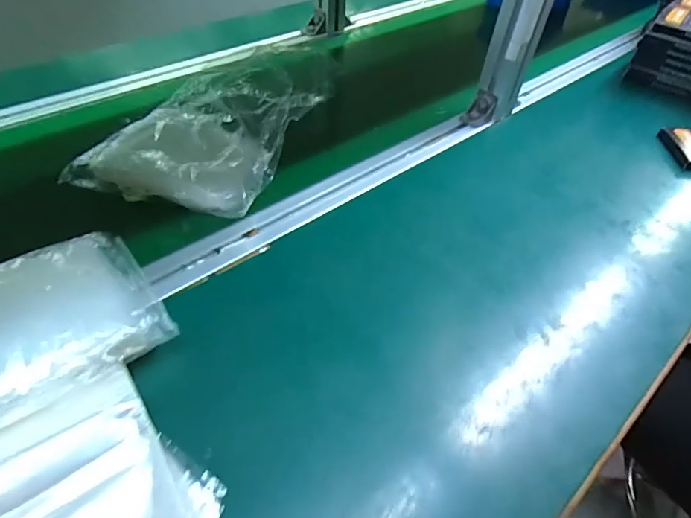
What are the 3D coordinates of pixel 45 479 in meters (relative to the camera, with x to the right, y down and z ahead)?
(-0.171, 0.126, 0.243)

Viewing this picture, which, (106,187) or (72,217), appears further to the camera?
(72,217)

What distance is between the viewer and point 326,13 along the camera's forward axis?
0.73m

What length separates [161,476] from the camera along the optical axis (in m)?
0.24

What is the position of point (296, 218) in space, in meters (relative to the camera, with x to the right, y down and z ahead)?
(-0.049, -0.041, 0.431)

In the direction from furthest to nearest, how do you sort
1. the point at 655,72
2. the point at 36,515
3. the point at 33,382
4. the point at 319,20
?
1. the point at 319,20
2. the point at 655,72
3. the point at 33,382
4. the point at 36,515

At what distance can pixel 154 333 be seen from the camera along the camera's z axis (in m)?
0.30

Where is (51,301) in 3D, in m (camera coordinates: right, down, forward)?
(-0.198, 0.029, 0.287)

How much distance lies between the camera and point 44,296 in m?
0.29

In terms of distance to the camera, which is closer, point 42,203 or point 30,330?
point 30,330

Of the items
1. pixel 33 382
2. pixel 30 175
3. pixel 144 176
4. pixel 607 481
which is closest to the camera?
pixel 33 382

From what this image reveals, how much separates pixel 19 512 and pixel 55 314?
0.11 m

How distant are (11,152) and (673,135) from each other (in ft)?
2.77

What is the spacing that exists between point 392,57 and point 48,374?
0.74m

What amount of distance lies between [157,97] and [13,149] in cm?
19.3

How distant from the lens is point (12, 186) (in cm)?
55.0

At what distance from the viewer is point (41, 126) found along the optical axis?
536 millimetres

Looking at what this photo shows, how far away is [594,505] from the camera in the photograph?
924 mm

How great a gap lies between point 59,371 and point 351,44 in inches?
27.49

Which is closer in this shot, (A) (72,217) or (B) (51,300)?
(B) (51,300)

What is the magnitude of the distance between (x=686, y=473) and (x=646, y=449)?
5.5 centimetres

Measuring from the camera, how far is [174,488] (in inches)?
9.56

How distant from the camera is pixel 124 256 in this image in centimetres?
34.8
